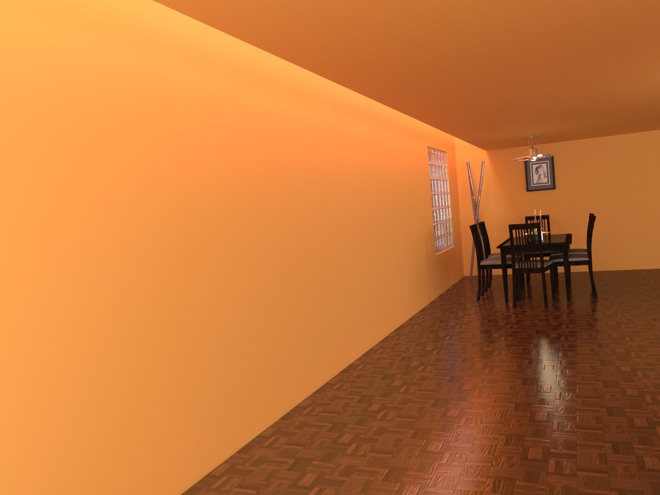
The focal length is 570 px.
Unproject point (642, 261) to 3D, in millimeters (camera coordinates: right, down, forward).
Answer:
(3950, 175, 7215)

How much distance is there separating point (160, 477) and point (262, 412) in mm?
762

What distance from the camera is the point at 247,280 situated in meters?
2.82

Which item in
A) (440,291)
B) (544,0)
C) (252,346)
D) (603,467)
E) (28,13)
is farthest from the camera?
(440,291)

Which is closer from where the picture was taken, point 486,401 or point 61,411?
point 61,411

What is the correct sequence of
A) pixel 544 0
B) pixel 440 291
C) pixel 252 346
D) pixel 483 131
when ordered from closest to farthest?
pixel 544 0 → pixel 252 346 → pixel 483 131 → pixel 440 291

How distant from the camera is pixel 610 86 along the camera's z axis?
3698 millimetres

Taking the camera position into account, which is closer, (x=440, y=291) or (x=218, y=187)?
(x=218, y=187)

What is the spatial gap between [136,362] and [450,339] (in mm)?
2885

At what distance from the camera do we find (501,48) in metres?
2.53

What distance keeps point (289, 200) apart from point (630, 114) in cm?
371

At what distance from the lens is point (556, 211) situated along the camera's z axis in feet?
24.8

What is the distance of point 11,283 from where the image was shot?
1.65 metres

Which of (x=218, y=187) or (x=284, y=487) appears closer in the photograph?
(x=284, y=487)

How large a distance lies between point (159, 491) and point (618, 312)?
4108mm

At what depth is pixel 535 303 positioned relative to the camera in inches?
221

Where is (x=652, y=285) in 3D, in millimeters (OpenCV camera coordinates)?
(3379, 402, 5987)

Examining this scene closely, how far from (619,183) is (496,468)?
606 cm

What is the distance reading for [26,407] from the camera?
1.67 m

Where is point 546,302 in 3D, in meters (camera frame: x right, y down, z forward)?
(2.01, 0.51, 5.32)

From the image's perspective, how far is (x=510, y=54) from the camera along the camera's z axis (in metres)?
2.64

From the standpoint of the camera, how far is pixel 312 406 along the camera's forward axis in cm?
318

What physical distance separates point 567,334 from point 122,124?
3.50 m
